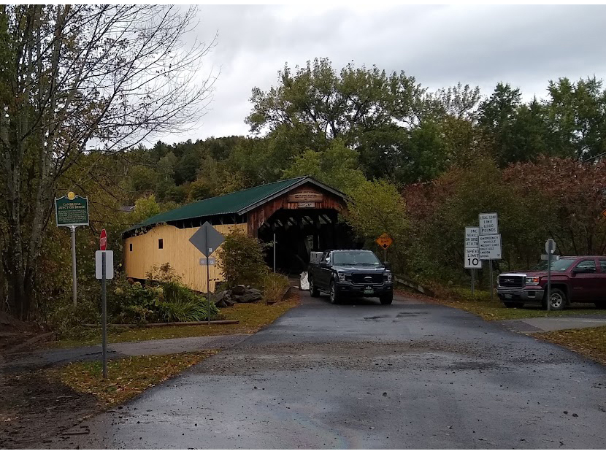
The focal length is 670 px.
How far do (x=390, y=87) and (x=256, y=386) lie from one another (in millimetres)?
54638

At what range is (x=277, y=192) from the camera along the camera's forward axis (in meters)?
29.8

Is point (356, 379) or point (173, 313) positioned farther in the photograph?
point (173, 313)

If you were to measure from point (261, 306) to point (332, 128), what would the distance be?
39050 millimetres

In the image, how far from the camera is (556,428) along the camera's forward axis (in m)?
6.62

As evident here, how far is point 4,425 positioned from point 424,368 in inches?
233

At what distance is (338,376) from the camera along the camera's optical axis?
9.58 meters

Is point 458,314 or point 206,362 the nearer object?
point 206,362

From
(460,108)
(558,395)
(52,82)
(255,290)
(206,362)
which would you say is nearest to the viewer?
(558,395)

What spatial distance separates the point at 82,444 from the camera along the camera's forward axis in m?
6.22

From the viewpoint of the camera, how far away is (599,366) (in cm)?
1041

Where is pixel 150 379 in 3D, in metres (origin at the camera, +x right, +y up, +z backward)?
(-2.17, -2.18, -9.52)

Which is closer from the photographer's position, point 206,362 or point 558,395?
point 558,395

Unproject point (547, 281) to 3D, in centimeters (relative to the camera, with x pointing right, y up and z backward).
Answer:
(748, -167, -2048)

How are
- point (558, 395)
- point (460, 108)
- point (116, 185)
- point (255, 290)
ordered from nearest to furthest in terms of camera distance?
point (558, 395) → point (116, 185) → point (255, 290) → point (460, 108)

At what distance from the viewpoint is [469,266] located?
23.8m

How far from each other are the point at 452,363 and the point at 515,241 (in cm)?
1595

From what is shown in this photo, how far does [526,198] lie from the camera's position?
25.6 meters

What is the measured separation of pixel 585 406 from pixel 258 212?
72.6 feet

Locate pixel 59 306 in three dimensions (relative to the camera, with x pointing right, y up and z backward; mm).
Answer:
(-6541, -2128, -17969)

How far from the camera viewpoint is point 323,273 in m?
24.3

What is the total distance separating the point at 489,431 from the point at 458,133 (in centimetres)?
4812

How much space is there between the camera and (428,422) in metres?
6.87
